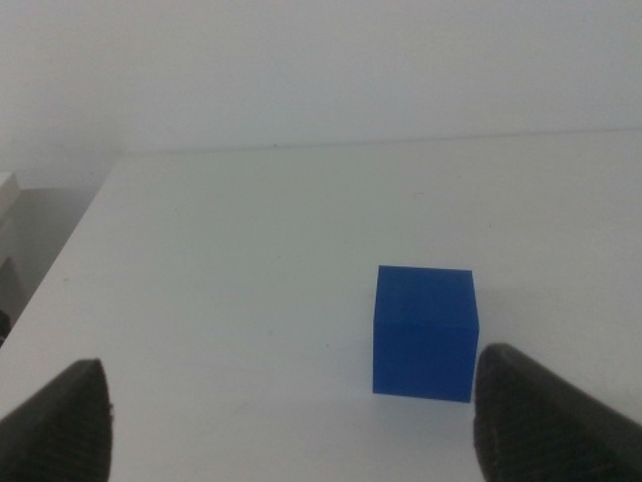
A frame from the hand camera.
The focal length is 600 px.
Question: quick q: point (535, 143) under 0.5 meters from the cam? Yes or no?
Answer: No.

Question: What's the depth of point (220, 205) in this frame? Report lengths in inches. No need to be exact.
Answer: About 21 inches.

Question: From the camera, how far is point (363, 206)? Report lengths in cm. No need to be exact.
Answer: About 53 centimeters.

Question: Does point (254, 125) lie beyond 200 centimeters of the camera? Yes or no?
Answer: No.

